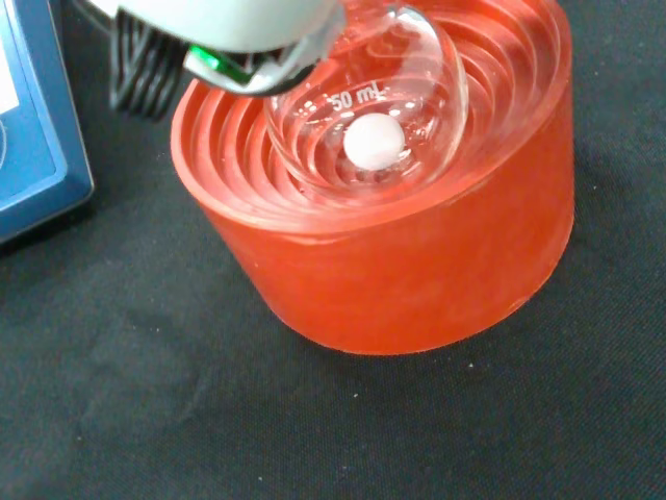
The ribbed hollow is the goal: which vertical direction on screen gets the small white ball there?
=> down
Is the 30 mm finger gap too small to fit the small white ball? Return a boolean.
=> false
